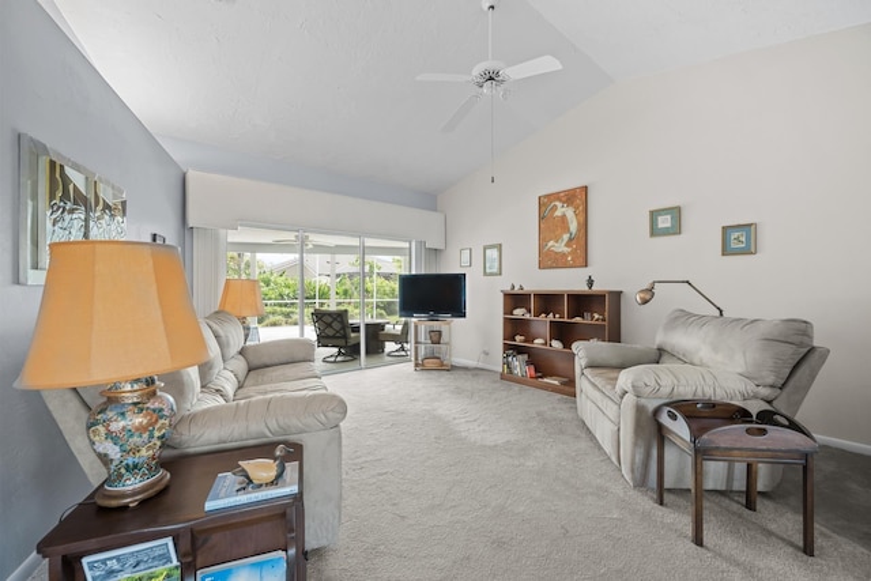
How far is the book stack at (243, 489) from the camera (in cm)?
111.7
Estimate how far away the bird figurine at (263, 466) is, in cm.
116.6
